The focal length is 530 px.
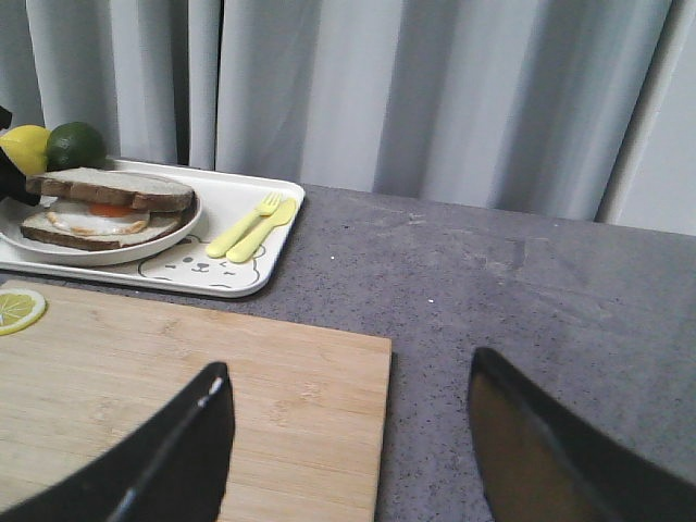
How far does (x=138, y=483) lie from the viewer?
7.0 cm

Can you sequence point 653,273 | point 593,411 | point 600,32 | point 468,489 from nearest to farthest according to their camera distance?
point 468,489
point 593,411
point 653,273
point 600,32

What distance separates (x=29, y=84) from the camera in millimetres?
774

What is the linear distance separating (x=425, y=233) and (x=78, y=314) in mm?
382

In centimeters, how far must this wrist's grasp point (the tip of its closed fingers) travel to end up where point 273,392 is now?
26.6

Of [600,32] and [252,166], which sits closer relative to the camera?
[600,32]

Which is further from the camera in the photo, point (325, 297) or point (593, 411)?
point (325, 297)

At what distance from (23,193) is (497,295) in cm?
48.5

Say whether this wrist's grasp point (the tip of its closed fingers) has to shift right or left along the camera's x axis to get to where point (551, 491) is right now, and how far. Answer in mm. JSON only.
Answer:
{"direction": "right", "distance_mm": 25}

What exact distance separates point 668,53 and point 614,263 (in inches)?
9.94

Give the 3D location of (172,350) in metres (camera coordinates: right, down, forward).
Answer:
(-0.127, 0.076, 0.397)

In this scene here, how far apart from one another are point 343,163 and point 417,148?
0.105 meters

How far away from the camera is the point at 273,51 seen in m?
0.696

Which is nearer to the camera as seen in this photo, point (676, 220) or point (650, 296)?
point (650, 296)

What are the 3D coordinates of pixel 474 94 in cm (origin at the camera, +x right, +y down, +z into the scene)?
(16.8, -19.9, 69.4)

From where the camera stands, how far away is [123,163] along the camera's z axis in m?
0.717

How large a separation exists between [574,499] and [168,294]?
1.511 feet

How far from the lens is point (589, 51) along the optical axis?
0.673 metres

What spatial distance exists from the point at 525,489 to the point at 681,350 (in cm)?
48.1

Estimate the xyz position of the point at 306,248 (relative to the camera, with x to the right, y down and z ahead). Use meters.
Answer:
(-0.042, 0.000, 0.585)

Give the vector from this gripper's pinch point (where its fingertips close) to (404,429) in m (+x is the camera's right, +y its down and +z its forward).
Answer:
(0.038, 0.093, 0.255)

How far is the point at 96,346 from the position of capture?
15.51 inches

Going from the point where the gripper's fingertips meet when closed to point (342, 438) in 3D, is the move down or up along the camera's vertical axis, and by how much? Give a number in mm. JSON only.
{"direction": "down", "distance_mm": 88}

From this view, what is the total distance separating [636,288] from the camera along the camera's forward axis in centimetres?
56.5

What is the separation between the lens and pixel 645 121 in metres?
0.660

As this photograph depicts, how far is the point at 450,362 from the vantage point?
0.438 m

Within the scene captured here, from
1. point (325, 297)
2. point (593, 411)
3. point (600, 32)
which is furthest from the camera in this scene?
point (600, 32)
